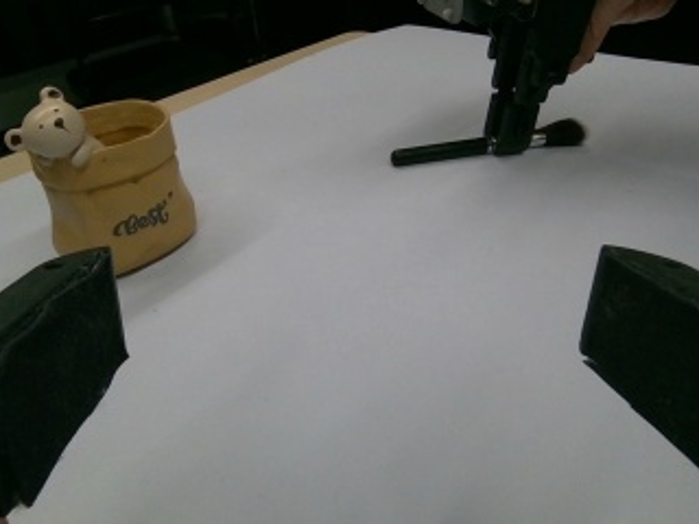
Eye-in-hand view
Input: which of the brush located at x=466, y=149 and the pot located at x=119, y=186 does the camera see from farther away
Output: the brush
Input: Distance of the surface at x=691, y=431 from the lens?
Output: 0.076 m
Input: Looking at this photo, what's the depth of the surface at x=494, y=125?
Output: 0.359 m
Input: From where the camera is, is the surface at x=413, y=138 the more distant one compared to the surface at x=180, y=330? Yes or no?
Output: yes
